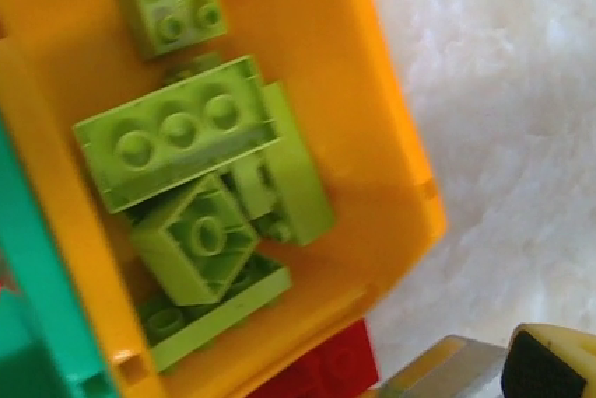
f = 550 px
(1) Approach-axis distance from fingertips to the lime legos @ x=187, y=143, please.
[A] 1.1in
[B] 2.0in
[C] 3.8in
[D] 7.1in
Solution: [C] 3.8in
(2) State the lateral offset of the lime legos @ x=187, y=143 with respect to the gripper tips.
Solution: left by 0.6in
